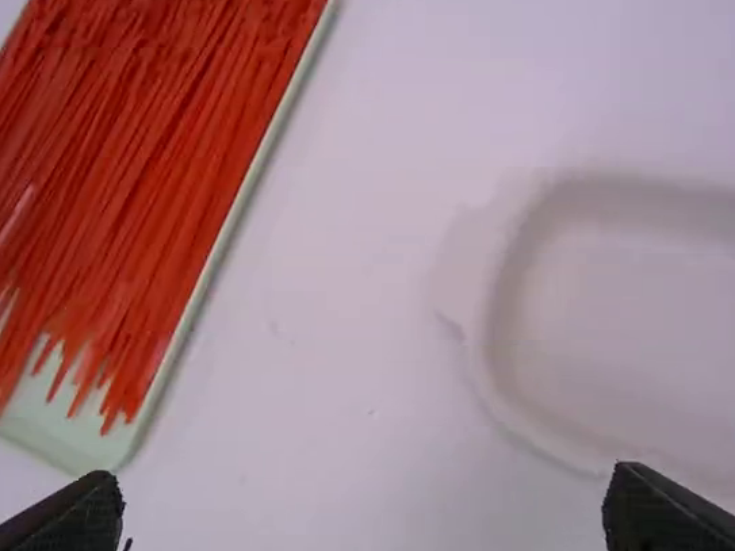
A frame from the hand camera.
Prompt: How far must the end effector move forward until its tips are level with the tray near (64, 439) in meters?
Response: Roughly 0.182 metres.

Prompt: Suppose you drive the end effector forward by 0.4 metres. Would you still come up short of the shallow white dish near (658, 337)? Reply YES or NO.
Response: NO

Prompt: left/right distance from the fingertips to the tray
Measure in meters.
Response: 0.183 metres to the left, roughly.

Prompt: Which way should I jog the tool to line it up with the shallow white dish, left or right?
Response: Hmm, right.

